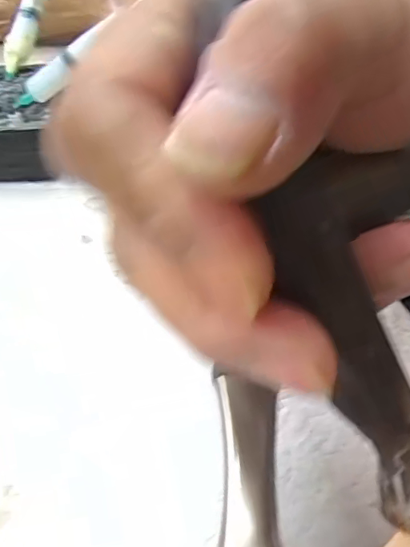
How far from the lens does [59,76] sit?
0.331 m

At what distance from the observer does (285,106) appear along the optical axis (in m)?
0.085

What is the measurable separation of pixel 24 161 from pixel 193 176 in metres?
0.271

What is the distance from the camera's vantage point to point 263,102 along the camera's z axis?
85mm

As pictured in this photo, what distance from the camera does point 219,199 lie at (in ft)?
0.271

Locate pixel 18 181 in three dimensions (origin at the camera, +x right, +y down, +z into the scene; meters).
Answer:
(-0.117, -0.058, 0.331)

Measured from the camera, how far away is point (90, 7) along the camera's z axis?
20.87 inches

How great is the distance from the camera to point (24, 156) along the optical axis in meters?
0.321

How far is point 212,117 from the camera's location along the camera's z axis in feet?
0.277

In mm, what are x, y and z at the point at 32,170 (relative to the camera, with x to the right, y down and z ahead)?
(-107, -65, 328)

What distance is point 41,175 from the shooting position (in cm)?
33.3

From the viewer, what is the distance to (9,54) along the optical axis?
0.393 metres

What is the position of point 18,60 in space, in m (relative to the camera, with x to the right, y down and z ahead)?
(-0.139, -0.160, 0.394)
